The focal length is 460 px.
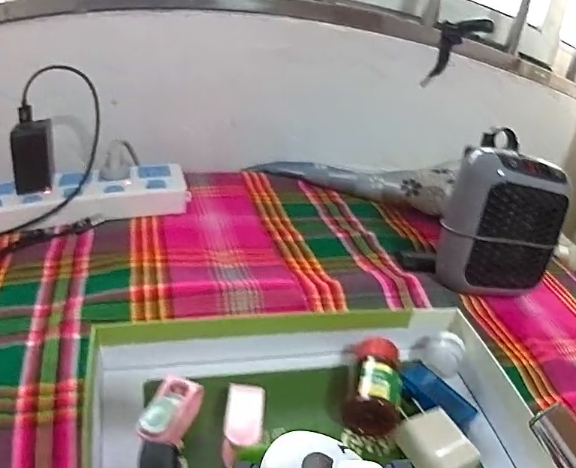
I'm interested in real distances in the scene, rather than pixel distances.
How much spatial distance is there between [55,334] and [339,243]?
265 mm

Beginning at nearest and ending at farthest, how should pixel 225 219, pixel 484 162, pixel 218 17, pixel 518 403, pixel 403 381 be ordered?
pixel 518 403 → pixel 403 381 → pixel 484 162 → pixel 225 219 → pixel 218 17

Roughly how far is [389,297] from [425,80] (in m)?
0.351

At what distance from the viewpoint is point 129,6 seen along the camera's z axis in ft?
1.505

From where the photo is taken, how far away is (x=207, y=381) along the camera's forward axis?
260 millimetres

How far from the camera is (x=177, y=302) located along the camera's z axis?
319 mm

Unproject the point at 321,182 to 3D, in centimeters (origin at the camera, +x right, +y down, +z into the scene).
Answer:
(3.8, -6.1, 55.0)

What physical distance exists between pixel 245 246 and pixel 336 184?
0.584 feet

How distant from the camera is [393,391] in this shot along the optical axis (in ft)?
0.774

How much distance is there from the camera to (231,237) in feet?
1.385

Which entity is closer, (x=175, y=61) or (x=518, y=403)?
(x=518, y=403)

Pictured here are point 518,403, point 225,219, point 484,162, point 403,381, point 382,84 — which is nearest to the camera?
point 518,403

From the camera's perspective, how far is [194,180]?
52.5cm

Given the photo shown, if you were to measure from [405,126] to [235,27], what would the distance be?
0.841 ft

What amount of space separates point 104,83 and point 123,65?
0.030 metres

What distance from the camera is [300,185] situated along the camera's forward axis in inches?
21.75

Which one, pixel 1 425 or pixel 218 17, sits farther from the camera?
pixel 218 17

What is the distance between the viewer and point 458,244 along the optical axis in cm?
36.7

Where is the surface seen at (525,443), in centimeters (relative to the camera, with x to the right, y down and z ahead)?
(14.1, 11.7, 22.5)

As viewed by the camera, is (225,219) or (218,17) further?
(218,17)

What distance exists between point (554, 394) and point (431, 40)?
0.461m

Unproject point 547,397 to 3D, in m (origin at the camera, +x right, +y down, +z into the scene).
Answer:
(0.195, 0.113, 0.291)

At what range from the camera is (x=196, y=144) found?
1.812 feet
